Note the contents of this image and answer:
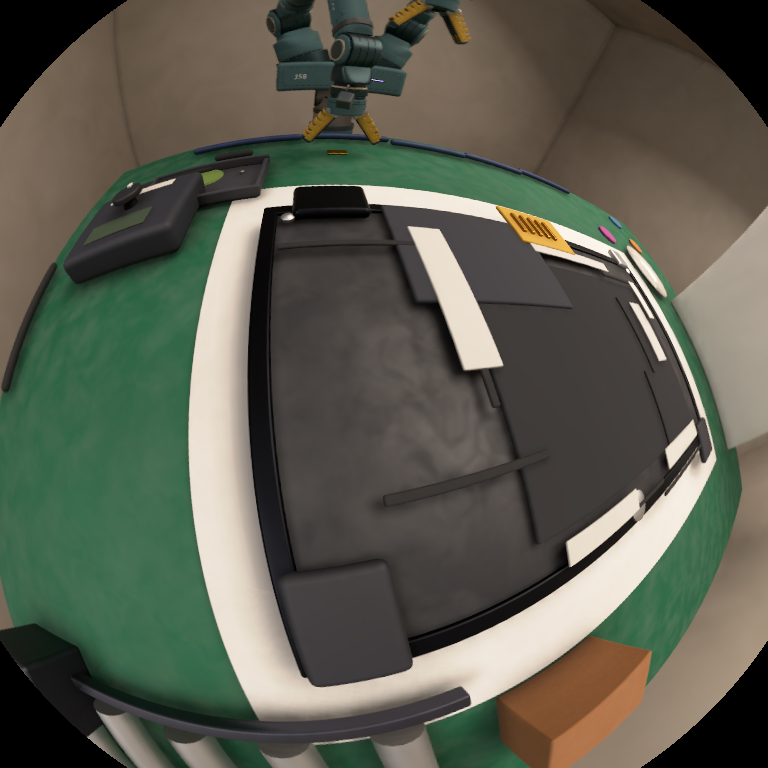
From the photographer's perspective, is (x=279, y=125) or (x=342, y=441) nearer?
(x=342, y=441)

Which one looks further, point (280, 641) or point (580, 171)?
point (580, 171)

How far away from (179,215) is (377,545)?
39.7cm

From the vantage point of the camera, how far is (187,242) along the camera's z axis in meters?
0.260

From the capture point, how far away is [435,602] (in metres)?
0.145

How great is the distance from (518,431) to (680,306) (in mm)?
976

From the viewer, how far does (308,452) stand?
0.174 m

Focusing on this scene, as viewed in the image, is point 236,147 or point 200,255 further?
point 236,147

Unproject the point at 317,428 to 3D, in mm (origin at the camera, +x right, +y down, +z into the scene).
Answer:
(-45, 30, 181)

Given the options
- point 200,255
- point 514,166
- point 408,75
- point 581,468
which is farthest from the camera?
point 514,166

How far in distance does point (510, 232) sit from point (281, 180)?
36.2 cm

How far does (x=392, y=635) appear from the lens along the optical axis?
0.392ft

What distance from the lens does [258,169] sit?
1.126 feet

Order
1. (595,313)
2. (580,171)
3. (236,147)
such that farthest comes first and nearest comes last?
(580,171)
(236,147)
(595,313)

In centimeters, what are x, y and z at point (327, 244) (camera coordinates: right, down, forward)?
(-5.4, -13.3, 24.0)

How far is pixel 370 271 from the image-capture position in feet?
0.816

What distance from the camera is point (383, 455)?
0.182m

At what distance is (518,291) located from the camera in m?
0.267

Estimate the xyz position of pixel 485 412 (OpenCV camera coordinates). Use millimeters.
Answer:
(81, 23, 211)

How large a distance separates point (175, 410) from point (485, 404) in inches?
10.10

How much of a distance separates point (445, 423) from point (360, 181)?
409 millimetres

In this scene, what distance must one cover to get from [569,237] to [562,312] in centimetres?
35.1

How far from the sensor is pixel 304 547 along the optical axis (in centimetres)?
14.8
